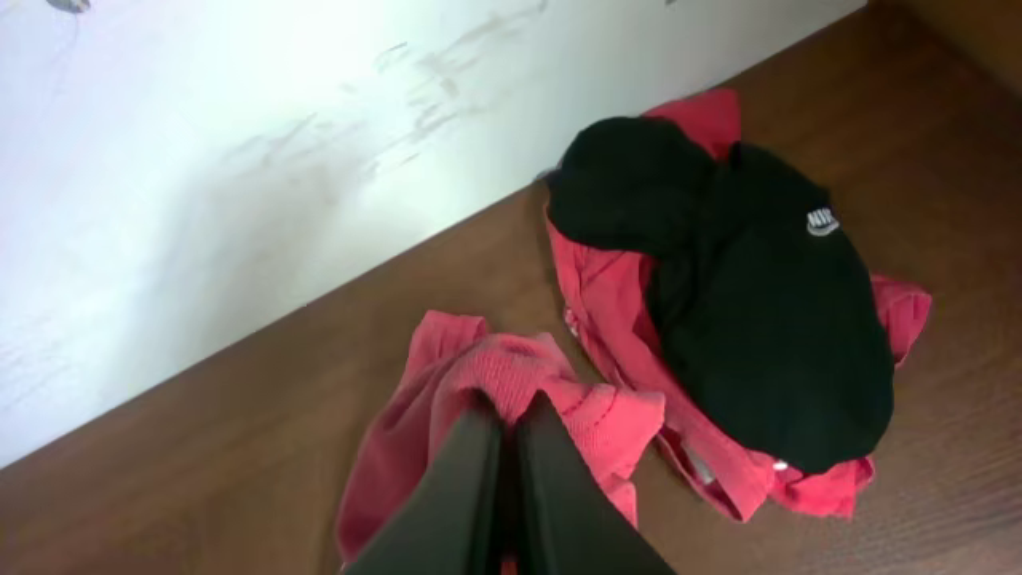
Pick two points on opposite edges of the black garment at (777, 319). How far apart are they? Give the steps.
True size ≈ 33.8 cm
Edges: (619, 119), (876, 444)
Size in the image = √((876 - 619)² + (444 - 119)²) = 414 px
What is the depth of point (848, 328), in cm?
36.4
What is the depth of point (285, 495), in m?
0.489
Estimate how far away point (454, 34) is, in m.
0.369
